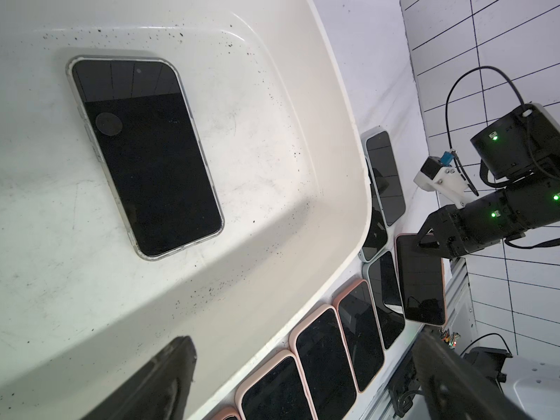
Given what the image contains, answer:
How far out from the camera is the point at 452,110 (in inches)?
20.17

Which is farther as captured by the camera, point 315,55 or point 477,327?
point 477,327

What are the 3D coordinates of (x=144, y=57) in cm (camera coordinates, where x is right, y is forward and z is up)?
(-11.3, 20.8, 12.1)

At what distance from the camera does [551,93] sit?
38.8cm

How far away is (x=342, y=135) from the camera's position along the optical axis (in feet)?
0.85

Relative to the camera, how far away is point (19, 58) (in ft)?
0.56

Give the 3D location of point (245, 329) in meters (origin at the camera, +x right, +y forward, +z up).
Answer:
(-0.029, 0.208, -0.098)

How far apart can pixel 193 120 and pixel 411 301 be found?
435mm

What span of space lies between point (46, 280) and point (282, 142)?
0.772 feet

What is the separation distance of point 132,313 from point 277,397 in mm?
180

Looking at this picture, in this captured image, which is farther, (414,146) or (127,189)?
(414,146)

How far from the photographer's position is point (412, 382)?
1.380 ft

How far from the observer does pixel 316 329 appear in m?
0.30

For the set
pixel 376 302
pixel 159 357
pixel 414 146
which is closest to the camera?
pixel 159 357

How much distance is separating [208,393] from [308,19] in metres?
0.30

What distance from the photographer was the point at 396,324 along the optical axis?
40.8cm

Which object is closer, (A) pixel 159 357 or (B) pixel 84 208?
(A) pixel 159 357

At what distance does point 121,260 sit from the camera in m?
0.20

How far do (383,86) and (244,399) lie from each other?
1.594 ft

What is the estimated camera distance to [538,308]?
50.8cm

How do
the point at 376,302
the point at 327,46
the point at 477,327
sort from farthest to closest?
the point at 477,327, the point at 376,302, the point at 327,46

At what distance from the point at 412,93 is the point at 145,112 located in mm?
503

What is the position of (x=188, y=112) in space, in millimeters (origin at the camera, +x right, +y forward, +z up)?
(-84, 225, 85)
